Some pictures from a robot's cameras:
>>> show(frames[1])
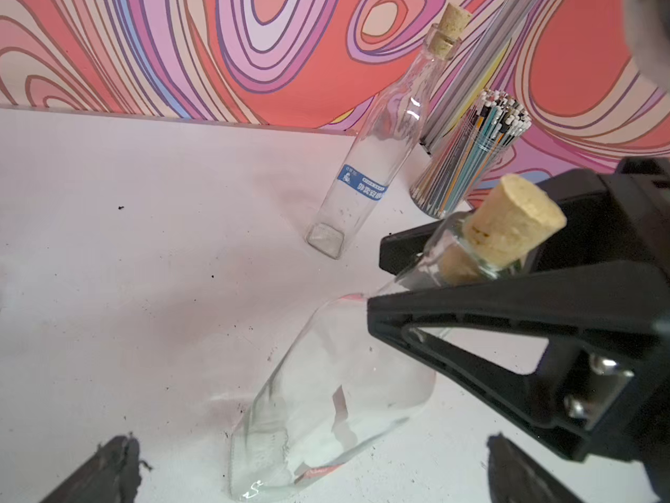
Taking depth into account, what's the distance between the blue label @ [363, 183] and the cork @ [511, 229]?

Roughly 0.275 meters.

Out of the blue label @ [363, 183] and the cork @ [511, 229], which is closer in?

The cork.

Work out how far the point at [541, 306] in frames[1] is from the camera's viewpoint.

Roughly 0.108 meters.

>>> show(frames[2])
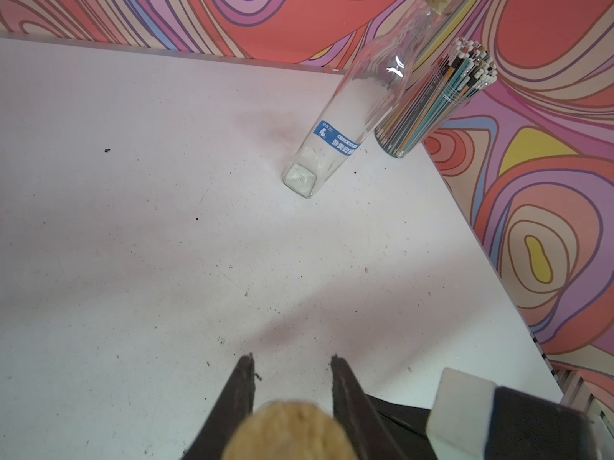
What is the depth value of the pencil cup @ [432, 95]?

Roughly 0.438 meters.

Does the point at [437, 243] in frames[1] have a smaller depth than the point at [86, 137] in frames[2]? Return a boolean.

True

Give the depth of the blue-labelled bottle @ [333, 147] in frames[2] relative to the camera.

Roughly 0.298 meters.

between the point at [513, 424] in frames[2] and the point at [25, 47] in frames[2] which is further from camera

The point at [25, 47] in frames[2].

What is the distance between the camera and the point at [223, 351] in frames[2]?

Roughly 0.262 meters.

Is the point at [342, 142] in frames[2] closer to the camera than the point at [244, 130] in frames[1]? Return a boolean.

True

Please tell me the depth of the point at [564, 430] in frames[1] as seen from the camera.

Roughly 0.130 meters.

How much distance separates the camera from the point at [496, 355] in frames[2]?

Roughly 0.456 meters.

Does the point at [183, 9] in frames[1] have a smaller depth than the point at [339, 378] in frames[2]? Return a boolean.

False

